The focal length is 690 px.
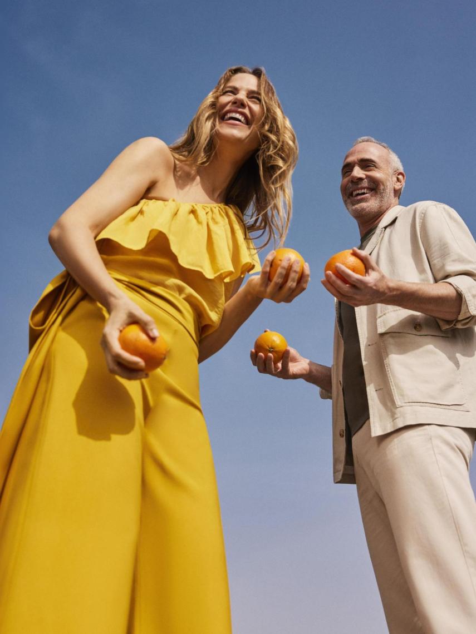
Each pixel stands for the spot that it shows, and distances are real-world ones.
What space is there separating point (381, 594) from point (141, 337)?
109 inches

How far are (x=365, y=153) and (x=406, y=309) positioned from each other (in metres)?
1.80

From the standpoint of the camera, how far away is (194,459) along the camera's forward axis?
2.95 meters

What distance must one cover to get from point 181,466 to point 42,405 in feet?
2.07

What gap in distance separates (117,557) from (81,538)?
154 mm

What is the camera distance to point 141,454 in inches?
111

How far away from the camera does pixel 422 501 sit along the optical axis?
3.89m

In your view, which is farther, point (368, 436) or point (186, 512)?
point (368, 436)

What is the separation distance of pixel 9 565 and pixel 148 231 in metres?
1.61

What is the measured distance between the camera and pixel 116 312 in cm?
280

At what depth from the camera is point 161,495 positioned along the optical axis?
112 inches

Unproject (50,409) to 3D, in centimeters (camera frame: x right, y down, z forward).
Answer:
(-75, 37, 273)

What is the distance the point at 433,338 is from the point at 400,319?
0.81 feet

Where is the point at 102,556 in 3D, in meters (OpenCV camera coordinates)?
(-0.50, 0.88, 2.53)

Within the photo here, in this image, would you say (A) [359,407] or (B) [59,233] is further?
(A) [359,407]

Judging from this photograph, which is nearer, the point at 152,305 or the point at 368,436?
the point at 152,305

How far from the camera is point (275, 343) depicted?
208 inches

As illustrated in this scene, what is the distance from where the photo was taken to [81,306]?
3102 millimetres

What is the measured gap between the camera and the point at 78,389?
281 cm

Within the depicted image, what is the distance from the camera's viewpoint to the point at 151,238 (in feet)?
11.0

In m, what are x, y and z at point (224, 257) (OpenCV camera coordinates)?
(-0.07, -0.31, 3.55)

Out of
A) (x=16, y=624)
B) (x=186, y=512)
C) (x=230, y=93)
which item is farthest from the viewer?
(x=230, y=93)

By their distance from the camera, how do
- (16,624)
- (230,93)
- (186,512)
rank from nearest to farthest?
1. (16,624)
2. (186,512)
3. (230,93)
